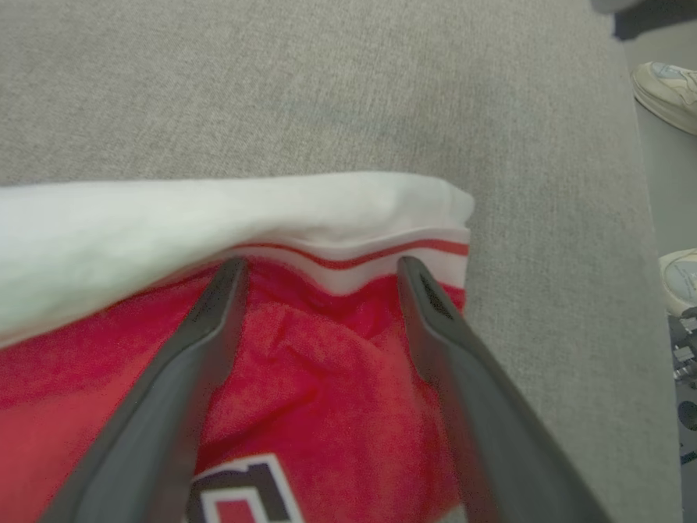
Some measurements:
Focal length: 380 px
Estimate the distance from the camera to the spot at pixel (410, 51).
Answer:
The camera is 195 mm from the spot at pixel (410, 51).
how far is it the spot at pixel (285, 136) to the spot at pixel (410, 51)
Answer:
Close to 89 mm.
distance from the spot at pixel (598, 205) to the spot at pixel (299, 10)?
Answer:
Looks like 177 mm.
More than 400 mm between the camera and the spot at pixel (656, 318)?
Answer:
No
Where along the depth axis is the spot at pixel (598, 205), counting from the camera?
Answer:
I'd say 182 mm.
